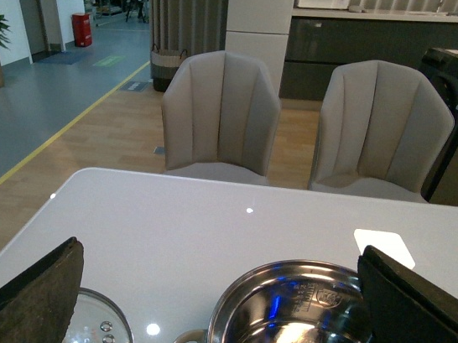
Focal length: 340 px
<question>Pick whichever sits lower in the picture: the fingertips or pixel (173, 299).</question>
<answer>In the picture, pixel (173, 299) appears lower than the fingertips.</answer>
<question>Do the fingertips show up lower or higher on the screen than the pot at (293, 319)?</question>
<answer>The fingertips are higher in the photo.</answer>
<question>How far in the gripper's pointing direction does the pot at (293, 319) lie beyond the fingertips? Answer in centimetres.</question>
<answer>18.5 centimetres.</answer>
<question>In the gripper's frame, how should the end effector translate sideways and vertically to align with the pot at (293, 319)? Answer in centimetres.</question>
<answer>Go 11.6 centimetres to the right and 27.2 centimetres down.</answer>
